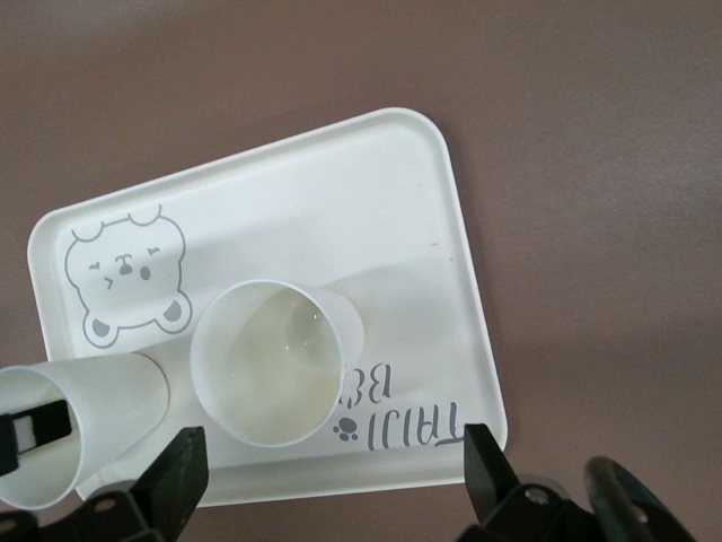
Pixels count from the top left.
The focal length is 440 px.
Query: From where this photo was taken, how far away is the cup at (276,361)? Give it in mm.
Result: Depth: 261 millimetres.
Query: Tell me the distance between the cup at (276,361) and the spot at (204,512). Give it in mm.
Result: Close to 129 millimetres.
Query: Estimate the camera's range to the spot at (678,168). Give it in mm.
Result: The camera is 228 millimetres from the spot at (678,168).
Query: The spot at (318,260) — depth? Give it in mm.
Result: The depth is 270 millimetres.
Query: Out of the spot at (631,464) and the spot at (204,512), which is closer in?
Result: It looks like the spot at (631,464) is nearer.
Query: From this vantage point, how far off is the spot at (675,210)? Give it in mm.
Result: Estimated at 229 millimetres.
